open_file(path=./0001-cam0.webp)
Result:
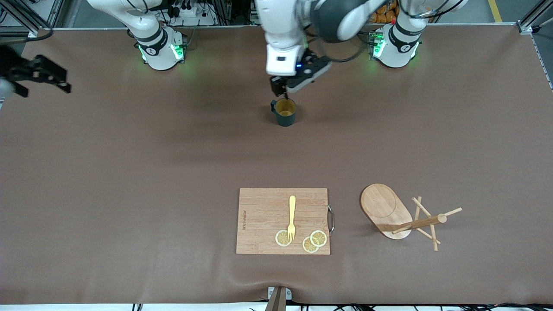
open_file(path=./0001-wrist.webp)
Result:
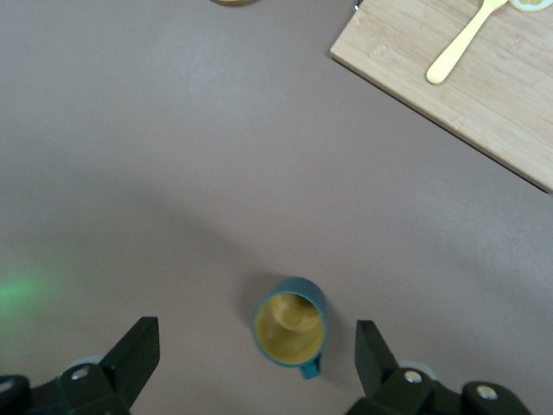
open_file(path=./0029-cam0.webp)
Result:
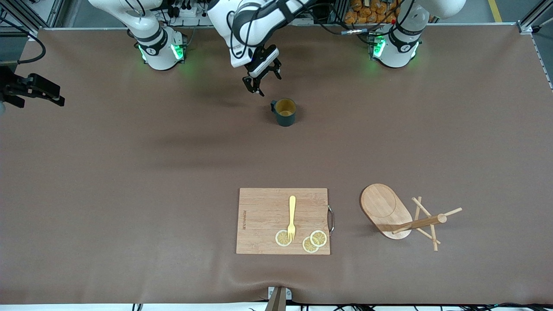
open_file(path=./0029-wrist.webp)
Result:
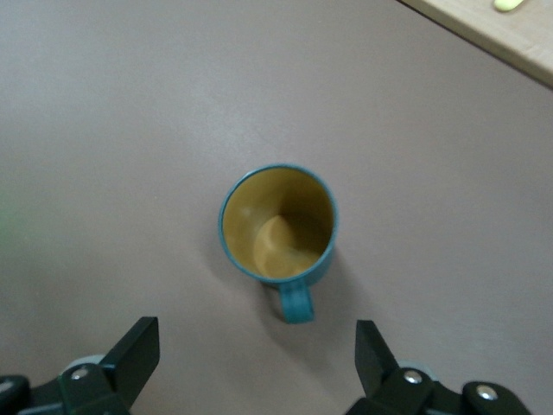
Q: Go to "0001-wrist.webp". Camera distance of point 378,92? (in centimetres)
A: 44.0
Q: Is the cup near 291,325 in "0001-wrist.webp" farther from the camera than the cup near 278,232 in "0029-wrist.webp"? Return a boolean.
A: true
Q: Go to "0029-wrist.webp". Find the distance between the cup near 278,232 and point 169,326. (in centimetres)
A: 13.2
